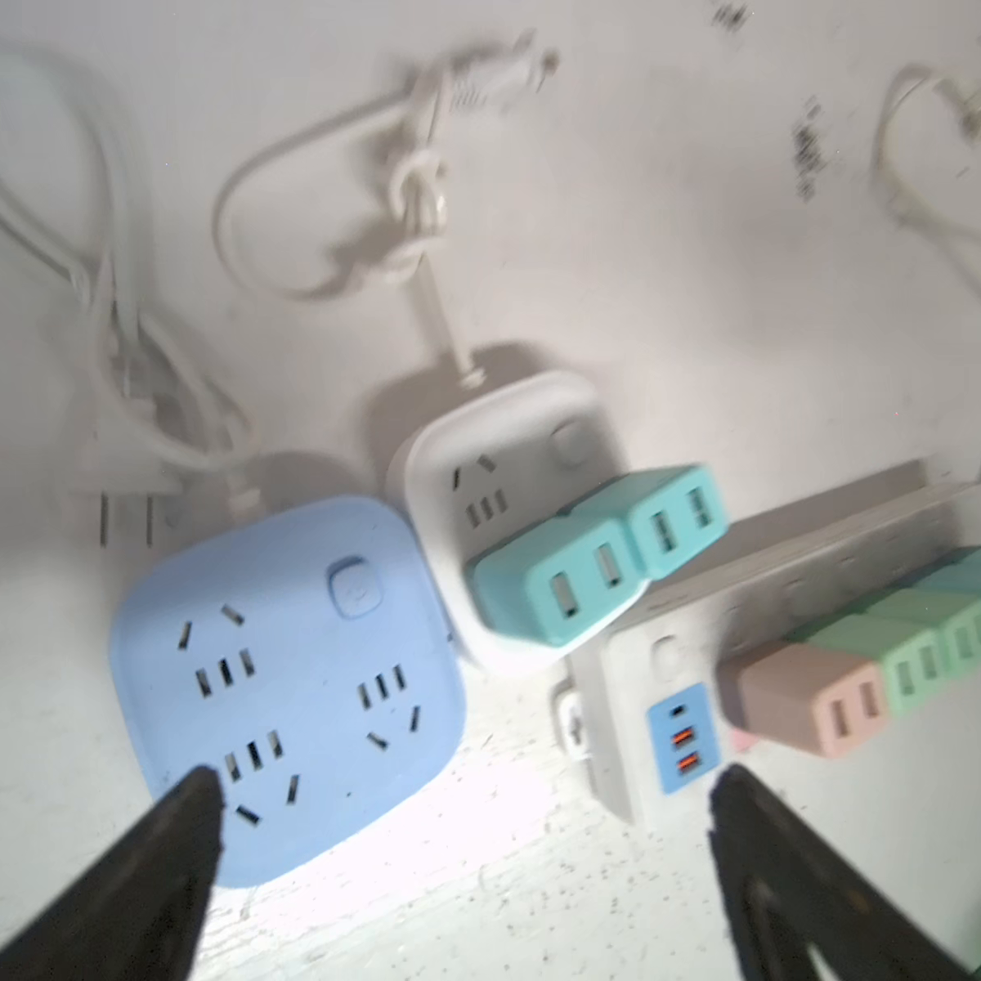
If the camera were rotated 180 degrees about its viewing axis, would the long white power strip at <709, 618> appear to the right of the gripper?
No
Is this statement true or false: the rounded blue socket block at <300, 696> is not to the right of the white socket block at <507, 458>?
True
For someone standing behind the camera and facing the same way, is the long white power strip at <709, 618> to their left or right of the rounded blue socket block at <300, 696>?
Right
